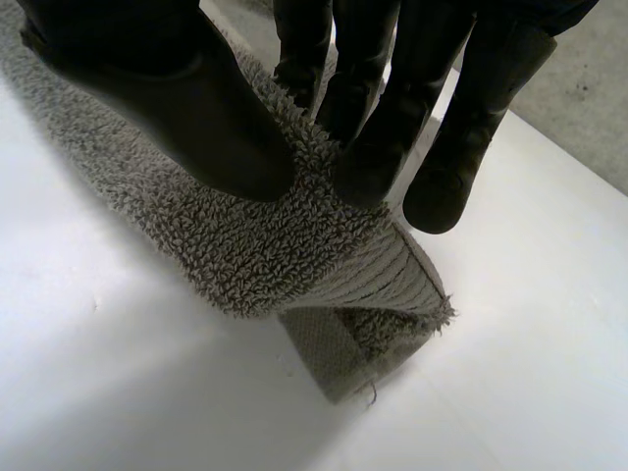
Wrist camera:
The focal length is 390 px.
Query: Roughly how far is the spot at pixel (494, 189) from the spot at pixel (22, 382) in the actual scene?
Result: about 0.471 metres
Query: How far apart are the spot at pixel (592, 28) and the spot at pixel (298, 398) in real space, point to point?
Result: about 0.606 metres
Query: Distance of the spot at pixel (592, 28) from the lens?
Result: about 0.517 metres
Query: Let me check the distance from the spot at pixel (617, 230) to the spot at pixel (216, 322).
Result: about 0.495 metres
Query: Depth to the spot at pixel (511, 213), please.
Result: about 0.437 metres
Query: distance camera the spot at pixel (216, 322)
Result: about 0.270 metres
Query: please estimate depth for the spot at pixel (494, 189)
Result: about 0.455 metres
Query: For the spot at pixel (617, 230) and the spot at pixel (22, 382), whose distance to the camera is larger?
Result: the spot at pixel (617, 230)
